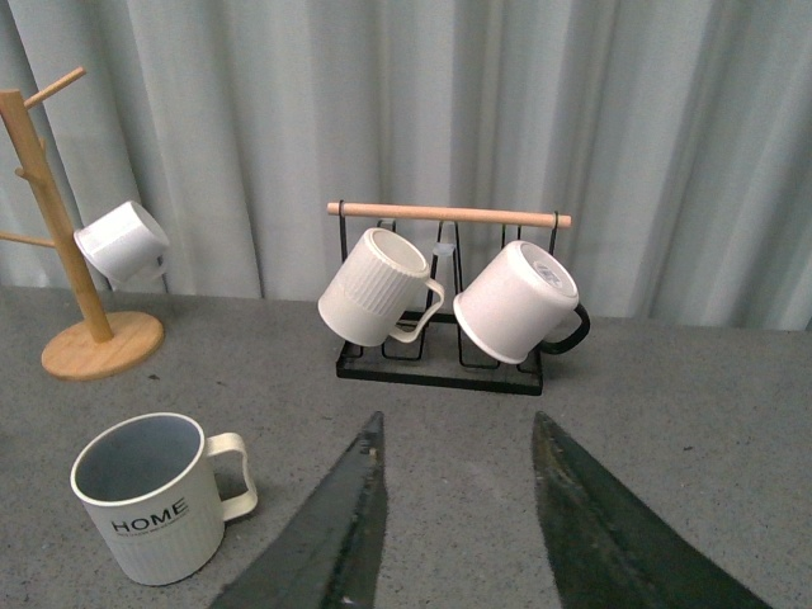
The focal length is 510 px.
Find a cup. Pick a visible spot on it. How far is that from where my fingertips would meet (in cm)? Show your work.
Where the fingertips would meet: pixel (446, 424), depth ≈ 10.0 cm
Cup: pixel (149, 496), depth ≈ 30.6 cm
Forward = object depth − fingertip depth = 30.6 − 10.0 = 20.6 cm
Right of the fingertips ≈ -16.5 cm
Down from the fingertips ≈ 9.1 cm
Distance = √(forward² + right² + down²) = √(20.6² + (-16.5)² + 9.1²) = 27.9 cm
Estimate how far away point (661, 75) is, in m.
0.538
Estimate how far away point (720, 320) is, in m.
0.666
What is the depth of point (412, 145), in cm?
60.6
